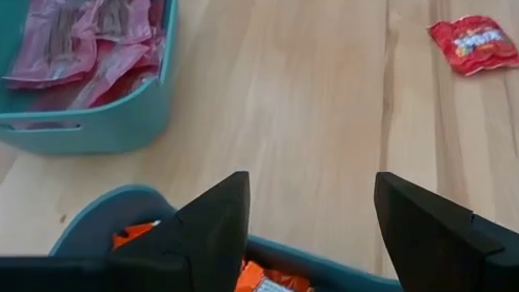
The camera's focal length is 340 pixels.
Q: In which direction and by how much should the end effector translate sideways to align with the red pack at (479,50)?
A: Maybe 0.181m right.
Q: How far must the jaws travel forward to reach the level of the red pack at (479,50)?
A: Roughly 0.250m ahead of the tips.
